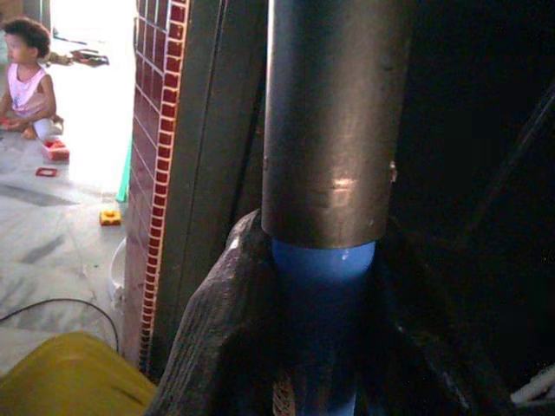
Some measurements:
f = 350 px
Q1. How far away does the blue broom handle seen at (323, 294) sit from the point where this was shot?
A1. 0.065 m

Q2. Report the point-to-point distance between the blue broom handle seen at (323, 294) and pixel (148, 126).
A2. 0.492 m

Q3. What distance is pixel (322, 306) from the camera at?
A3. 0.066 m

Q4. Please report how much more distance separates the camera from pixel (148, 126) than from pixel (308, 316).
A4. 0.432 m

